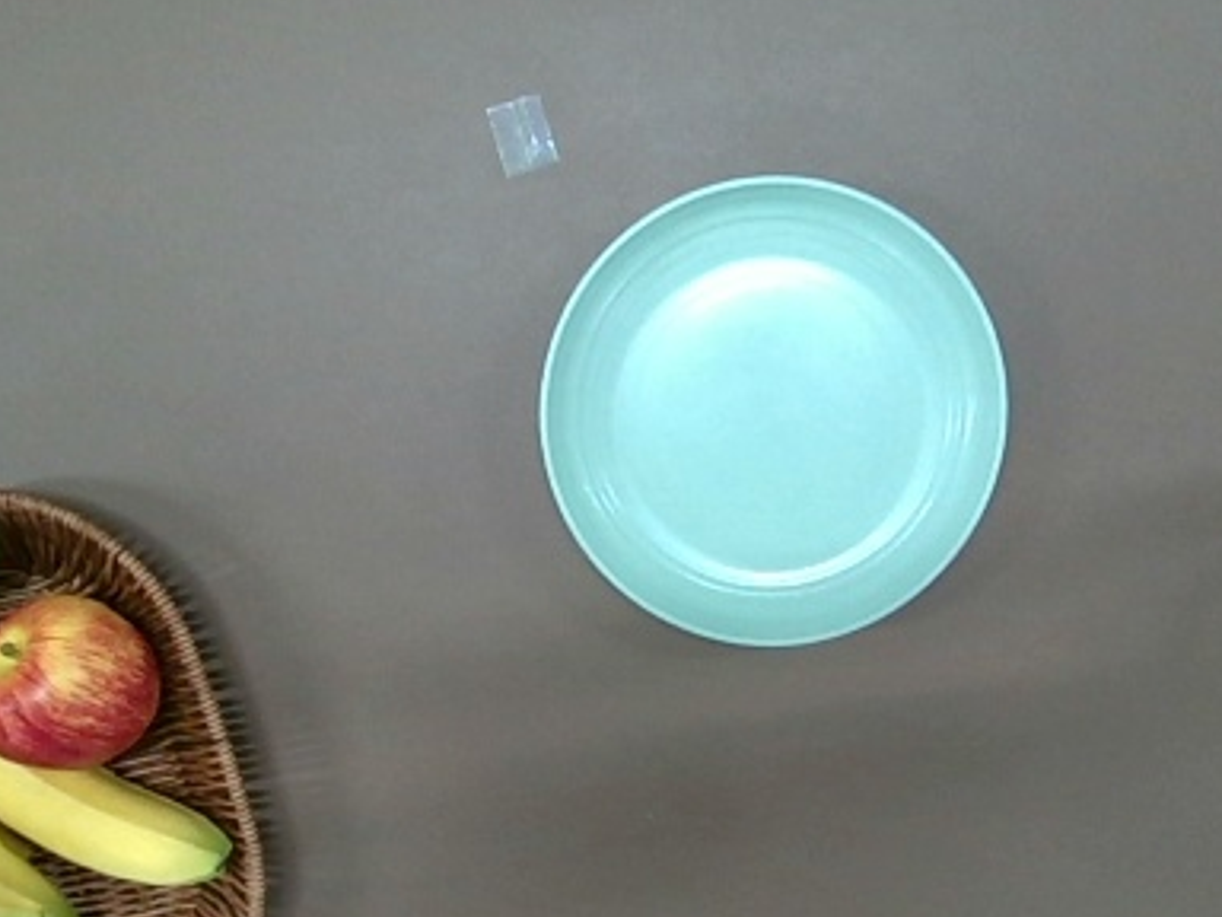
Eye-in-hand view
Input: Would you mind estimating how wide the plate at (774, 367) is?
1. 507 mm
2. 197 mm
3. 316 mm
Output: 2. 197 mm
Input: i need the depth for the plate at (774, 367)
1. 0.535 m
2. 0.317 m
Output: 1. 0.535 m
